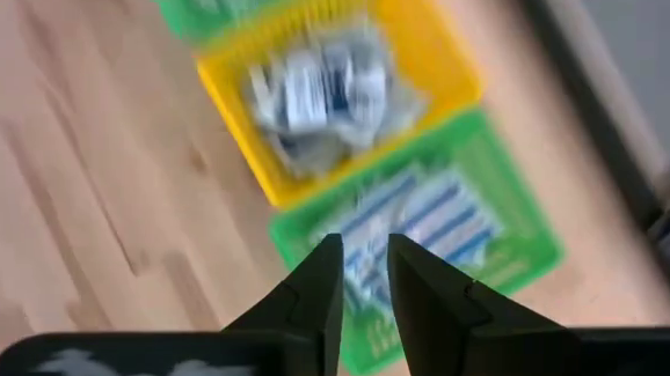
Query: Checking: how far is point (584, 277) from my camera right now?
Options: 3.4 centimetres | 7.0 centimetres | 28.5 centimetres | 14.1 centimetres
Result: 28.5 centimetres
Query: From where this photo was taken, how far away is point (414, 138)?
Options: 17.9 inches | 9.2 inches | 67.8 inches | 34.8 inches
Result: 9.2 inches
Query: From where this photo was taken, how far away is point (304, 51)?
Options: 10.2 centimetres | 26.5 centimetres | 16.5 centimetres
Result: 26.5 centimetres
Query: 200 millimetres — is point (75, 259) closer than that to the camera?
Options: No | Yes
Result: No
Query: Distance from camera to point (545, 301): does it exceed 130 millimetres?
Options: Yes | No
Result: Yes
